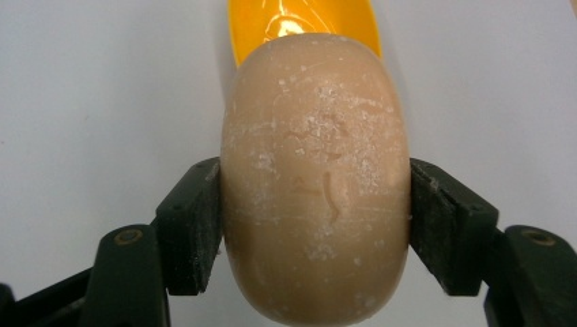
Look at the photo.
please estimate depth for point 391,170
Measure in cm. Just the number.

7.8

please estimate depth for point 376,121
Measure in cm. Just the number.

7.8

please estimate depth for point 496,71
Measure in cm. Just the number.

20.4

